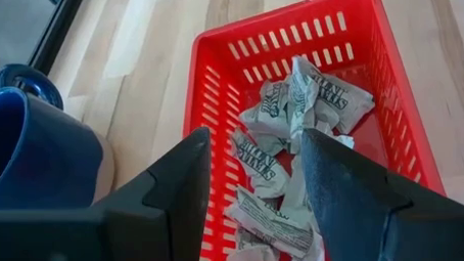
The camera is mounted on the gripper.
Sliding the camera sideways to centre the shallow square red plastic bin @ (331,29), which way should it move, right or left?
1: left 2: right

2

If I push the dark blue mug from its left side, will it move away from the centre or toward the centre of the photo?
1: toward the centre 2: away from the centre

1

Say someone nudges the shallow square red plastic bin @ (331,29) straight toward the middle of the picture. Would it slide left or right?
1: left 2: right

1

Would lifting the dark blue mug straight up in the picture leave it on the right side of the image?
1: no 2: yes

1

